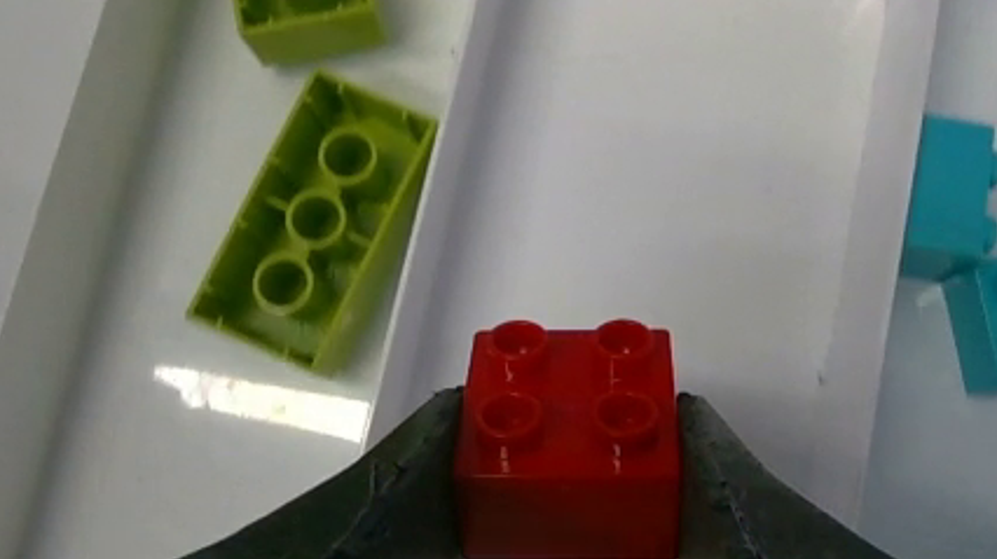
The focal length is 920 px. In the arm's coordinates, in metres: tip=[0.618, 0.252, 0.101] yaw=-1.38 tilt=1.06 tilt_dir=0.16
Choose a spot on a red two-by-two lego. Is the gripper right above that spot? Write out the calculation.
Red two-by-two lego: at (569, 438)
Spot straight below the gripper: (570, 415)
Error right in the picture ≈ 0.000 m
Error up in the picture ≈ -0.004 m
Picture right, in the arm's axes = (cos(yaw), sin(yaw)) = (cos(-1.38), sin(-1.38)) = (0.190, -0.982)
Picture up, in the arm's axes = (-sin(yaw), cos(yaw)) = (0.982, 0.190)
Move = error right · picture right + error up · picture up = 0.000 · (0.190, -0.982) + (-0.004) · (0.982, 0.190) = (-0.004, -0.001) m
Goal = tip + move = (0.618, 0.252) + (-0.004, -0.001) = (0.614, 0.251) m
Length of the move = √((-0.004)² + (-0.001)²) = 0.004 m
Lined up (within 0.02 m)? 0.004 < 0.02, so yes
